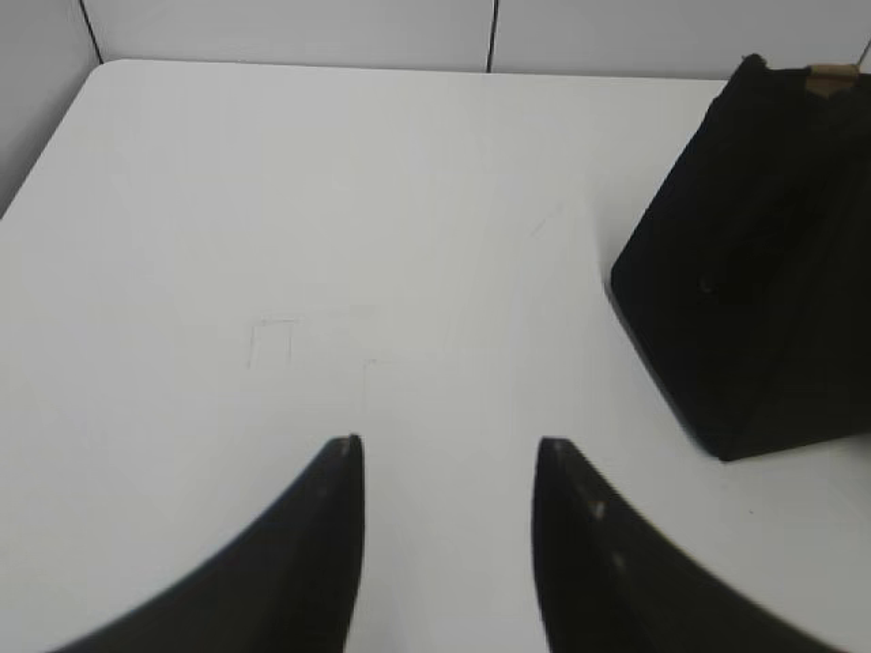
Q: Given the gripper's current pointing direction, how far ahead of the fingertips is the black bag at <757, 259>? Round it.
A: The black bag at <757, 259> is 10 inches ahead.
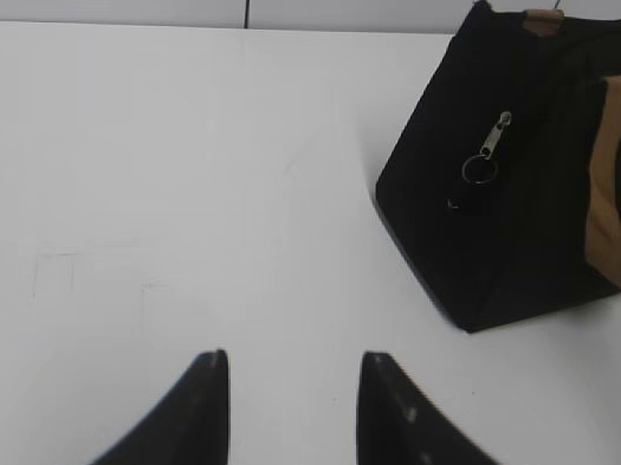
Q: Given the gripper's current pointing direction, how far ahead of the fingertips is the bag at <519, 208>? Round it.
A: The bag at <519, 208> is 10 inches ahead.
